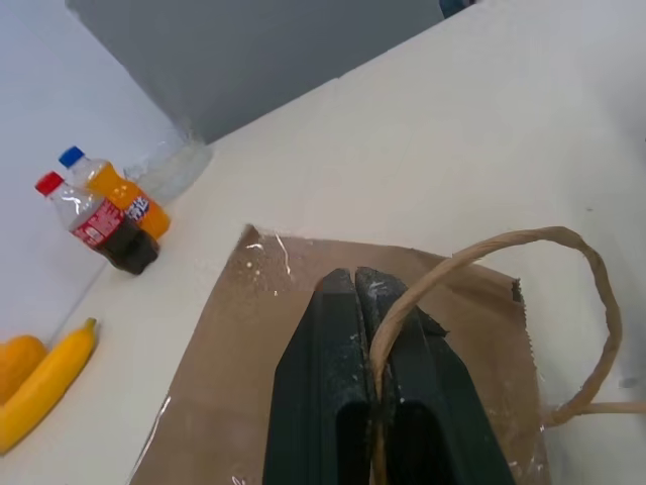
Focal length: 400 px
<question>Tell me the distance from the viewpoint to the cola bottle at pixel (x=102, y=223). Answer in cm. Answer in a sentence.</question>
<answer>Along the camera's viewing axis, the cola bottle at pixel (x=102, y=223) is 47.3 cm out.</answer>
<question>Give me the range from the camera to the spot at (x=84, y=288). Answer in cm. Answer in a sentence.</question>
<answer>The camera sees the spot at (x=84, y=288) at a depth of 59.5 cm.</answer>
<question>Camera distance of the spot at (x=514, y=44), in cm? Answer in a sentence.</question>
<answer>The distance from the camera to the spot at (x=514, y=44) is 37.2 cm.</answer>
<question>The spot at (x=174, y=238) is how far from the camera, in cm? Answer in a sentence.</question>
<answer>The camera sees the spot at (x=174, y=238) at a depth of 53.6 cm.</answer>
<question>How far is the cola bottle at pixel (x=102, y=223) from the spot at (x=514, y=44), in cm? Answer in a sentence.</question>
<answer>Taking depth into account, the cola bottle at pixel (x=102, y=223) and the spot at (x=514, y=44) are 48.4 cm apart.</answer>
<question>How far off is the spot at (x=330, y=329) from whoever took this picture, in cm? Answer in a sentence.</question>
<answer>The spot at (x=330, y=329) has a depth from the camera of 6.7 cm.</answer>
